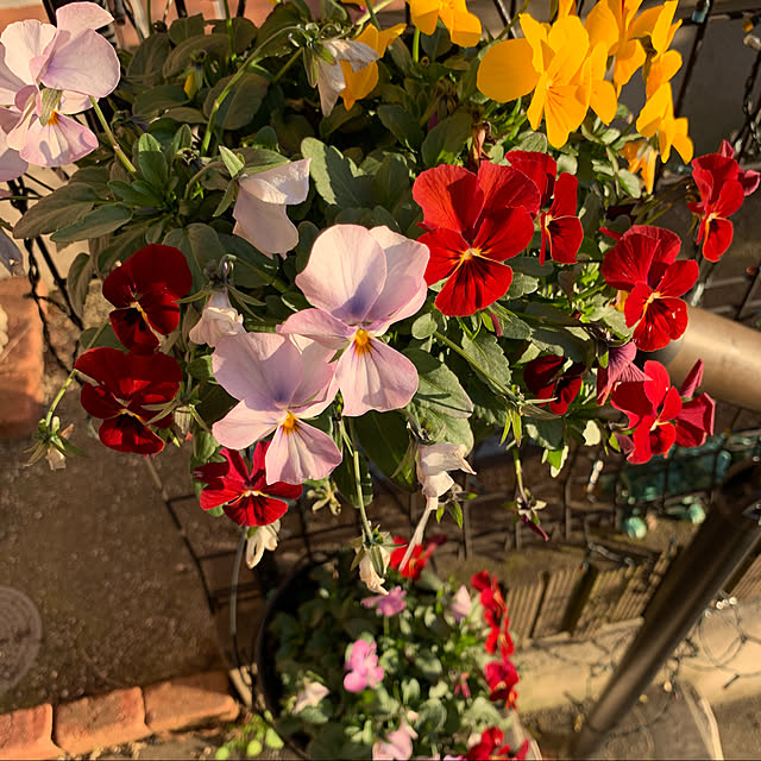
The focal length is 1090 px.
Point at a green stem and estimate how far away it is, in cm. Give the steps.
Location: (236, 82)
Edge pixels: (201, 152), (284, 26)
Size in the image = sqrt((284 - 201)^2 + (152 - 26)^2) = 151 px
Actual size ≈ 5.8 cm
Distance from the camera = focal length * actual size / size in the image = 1090 * 5.8 / 151 = 41.9 cm
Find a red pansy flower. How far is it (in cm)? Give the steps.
Location: (473, 231)
Edge pixels: (461, 315), (484, 162)
Size in the image = sqrt((484 - 461)^2 + (315 - 162)^2) = 155 px
Actual size ≈ 5.3 cm
Distance from the camera = focal length * actual size / size in the image = 1090 * 5.3 / 155 = 37.3 cm
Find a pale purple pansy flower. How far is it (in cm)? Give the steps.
Location: (362, 310)
Edge pixels: (354, 225), (371, 408)
Size in the image = sqrt((371 - 354)^2 + (408 - 225)^2) = 184 px
Actual size ≈ 5.9 cm
Distance from the camera = focal length * actual size / size in the image = 1090 * 5.9 / 184 = 35.0 cm
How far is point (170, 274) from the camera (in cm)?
38.5
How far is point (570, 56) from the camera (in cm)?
39.8
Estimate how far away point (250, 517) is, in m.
0.45
